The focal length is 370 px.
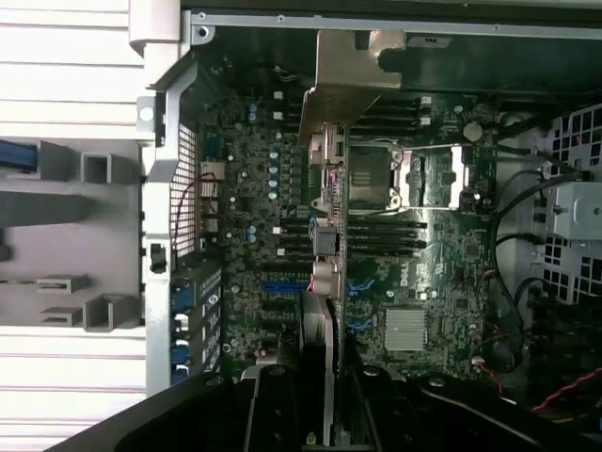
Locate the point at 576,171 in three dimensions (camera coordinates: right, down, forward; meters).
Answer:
(0.243, -0.051, 0.322)

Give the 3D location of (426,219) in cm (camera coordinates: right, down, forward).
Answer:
(13.3, -1.1, 38.9)

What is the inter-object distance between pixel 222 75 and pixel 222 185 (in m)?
0.109

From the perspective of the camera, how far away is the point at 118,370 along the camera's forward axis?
416 mm

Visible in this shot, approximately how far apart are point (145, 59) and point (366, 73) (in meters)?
0.191

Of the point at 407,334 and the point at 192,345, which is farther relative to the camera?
the point at 407,334

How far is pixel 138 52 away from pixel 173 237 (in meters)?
0.129

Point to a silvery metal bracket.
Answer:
[350,89]

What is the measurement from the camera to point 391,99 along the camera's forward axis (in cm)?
37.9

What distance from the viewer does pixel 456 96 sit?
380 millimetres

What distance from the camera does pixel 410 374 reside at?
1.316ft

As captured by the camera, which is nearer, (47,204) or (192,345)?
(192,345)

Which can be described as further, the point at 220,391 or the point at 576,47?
the point at 576,47

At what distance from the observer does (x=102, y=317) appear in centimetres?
38.7

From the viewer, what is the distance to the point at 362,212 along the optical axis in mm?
387

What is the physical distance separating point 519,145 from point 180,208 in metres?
0.361

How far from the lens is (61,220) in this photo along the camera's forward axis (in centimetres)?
36.9

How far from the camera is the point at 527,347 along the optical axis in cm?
36.8
